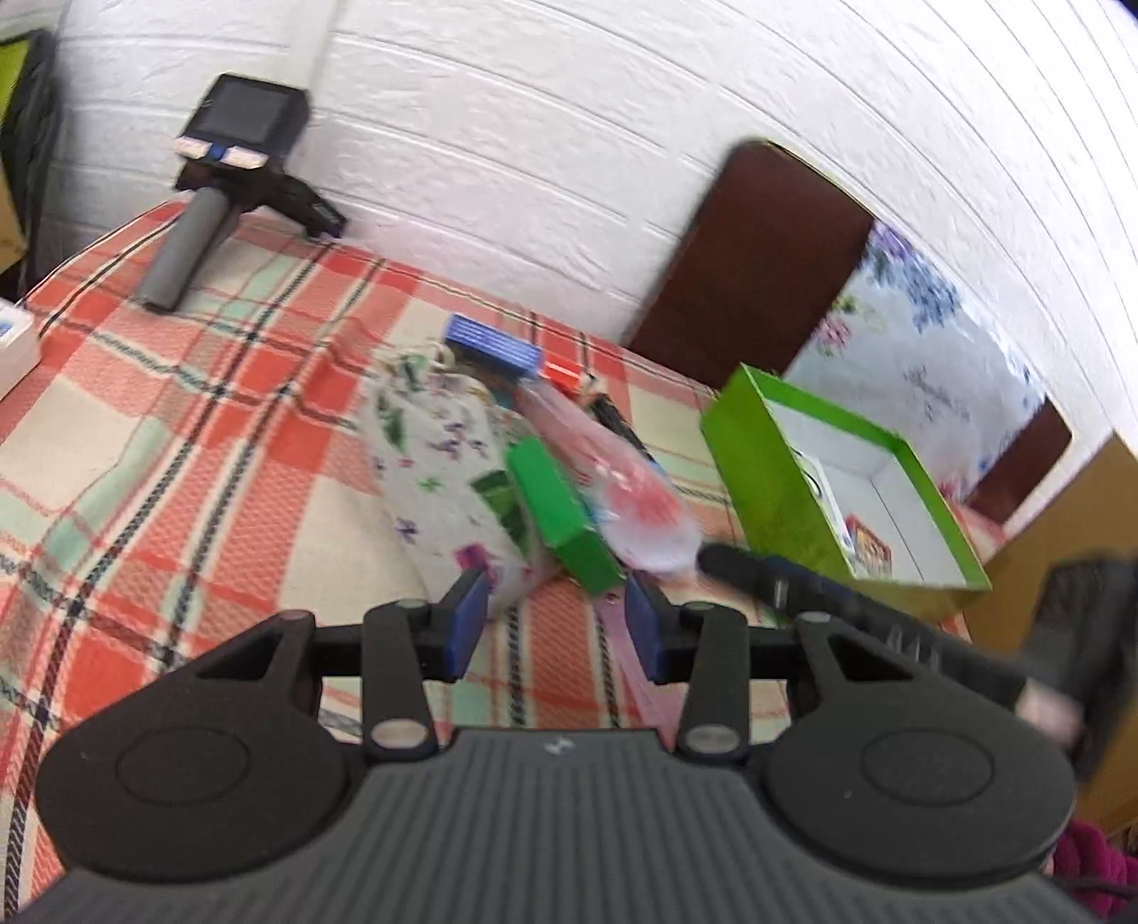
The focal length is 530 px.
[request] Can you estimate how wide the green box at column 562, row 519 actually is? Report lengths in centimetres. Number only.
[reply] 2.1
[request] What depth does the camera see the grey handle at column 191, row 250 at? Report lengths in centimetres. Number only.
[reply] 25.9
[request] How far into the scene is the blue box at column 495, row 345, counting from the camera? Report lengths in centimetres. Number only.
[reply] 28.2
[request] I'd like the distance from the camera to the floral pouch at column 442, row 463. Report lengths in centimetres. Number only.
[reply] 21.1
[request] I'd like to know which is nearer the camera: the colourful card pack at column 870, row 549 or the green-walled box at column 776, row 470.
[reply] green-walled box
